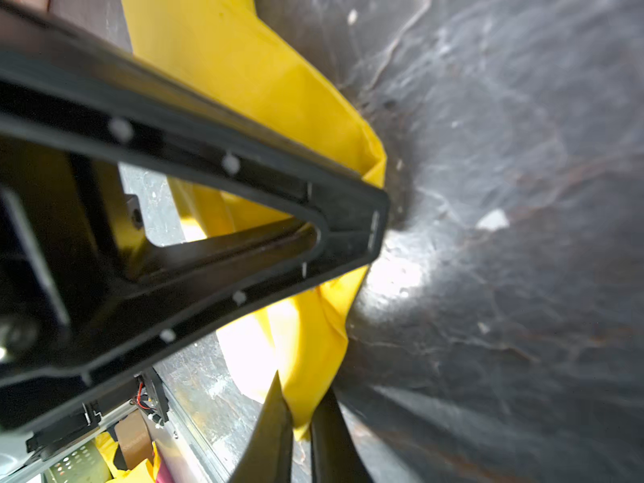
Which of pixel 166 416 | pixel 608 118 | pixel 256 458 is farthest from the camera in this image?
pixel 166 416

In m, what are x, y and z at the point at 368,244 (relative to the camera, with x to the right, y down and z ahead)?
(0.010, 0.001, 0.061)

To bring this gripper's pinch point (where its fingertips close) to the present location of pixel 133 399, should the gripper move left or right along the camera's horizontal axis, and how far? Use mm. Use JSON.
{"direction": "left", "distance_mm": 264}

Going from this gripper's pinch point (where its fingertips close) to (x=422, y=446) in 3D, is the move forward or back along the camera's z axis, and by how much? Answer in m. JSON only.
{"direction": "back", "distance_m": 0.018}

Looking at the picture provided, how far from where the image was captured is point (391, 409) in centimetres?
8.2

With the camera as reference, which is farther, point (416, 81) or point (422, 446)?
point (422, 446)

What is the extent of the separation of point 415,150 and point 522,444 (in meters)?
0.060

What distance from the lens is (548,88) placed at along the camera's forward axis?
0.041m

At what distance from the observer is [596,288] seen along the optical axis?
0.045m

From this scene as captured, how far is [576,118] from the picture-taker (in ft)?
0.132

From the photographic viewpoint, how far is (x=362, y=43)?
0.055 m

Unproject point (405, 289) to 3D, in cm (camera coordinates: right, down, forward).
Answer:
(2.0, 1.0, 6.7)

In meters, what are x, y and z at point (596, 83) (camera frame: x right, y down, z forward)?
(0.036, -0.020, 0.038)

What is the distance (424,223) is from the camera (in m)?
0.059

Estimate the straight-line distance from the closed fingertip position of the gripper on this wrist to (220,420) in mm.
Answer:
153

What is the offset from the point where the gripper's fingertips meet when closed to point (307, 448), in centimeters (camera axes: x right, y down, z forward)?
(0.1, 3.9, 2.7)

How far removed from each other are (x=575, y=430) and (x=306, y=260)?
0.184 ft

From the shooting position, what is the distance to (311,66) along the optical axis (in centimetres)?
6.4

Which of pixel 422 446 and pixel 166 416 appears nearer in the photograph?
pixel 422 446

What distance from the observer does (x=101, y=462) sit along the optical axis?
1.945 ft

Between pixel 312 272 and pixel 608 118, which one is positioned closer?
pixel 608 118

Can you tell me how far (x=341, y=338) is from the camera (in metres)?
0.081

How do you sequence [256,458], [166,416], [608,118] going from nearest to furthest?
[608,118] < [256,458] < [166,416]

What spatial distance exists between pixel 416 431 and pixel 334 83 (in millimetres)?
87

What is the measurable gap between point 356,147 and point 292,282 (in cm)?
3.2

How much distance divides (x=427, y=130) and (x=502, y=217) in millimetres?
20

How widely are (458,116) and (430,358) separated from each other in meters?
0.050
